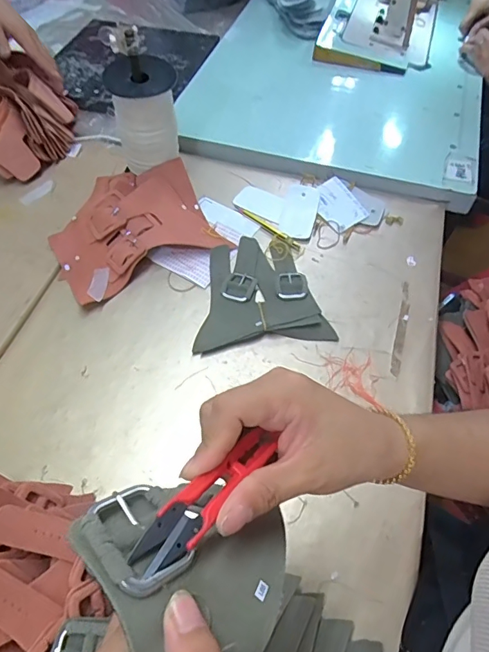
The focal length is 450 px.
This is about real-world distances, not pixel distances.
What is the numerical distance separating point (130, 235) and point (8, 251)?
18.2 cm

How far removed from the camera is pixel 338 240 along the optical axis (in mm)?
665

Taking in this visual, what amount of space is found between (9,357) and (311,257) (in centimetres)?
42.4

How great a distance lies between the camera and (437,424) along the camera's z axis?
30.5 centimetres

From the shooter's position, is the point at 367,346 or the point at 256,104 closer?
the point at 367,346

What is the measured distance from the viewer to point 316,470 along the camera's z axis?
0.233 meters

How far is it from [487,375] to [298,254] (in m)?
0.326

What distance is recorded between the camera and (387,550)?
1.450 ft

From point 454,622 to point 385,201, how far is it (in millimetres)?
549

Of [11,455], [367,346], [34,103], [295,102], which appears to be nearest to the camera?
[11,455]

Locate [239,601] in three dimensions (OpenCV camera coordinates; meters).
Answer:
(-0.002, 0.129, 0.209)

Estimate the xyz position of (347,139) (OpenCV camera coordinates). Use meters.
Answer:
(0.250, -0.454, 1.094)

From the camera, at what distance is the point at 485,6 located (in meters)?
0.892

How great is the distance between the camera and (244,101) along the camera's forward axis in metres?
1.107

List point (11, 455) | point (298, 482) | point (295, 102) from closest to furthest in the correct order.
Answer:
1. point (298, 482)
2. point (11, 455)
3. point (295, 102)

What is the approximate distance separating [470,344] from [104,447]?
57.4 centimetres

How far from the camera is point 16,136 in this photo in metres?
0.706

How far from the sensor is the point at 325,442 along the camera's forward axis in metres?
0.236

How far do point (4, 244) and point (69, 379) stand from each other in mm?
258

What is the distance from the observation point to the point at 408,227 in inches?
26.88

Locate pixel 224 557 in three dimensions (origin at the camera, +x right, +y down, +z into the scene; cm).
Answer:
(-1.0, 11.3, 21.8)

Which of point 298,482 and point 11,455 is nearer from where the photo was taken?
point 298,482

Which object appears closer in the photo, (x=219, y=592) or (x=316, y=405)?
(x=219, y=592)
